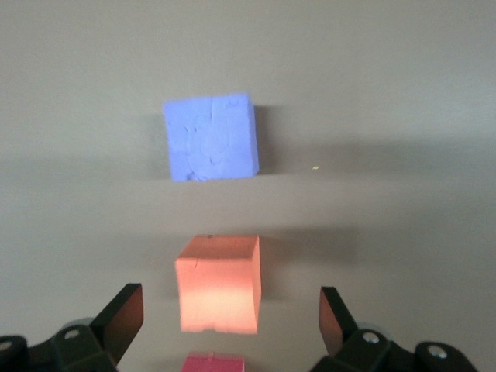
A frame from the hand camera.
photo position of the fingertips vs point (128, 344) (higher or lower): higher
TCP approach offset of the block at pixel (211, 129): 6.1 cm
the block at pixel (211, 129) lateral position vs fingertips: left by 1.8 cm
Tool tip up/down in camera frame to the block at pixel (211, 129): up
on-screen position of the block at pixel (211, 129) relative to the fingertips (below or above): above
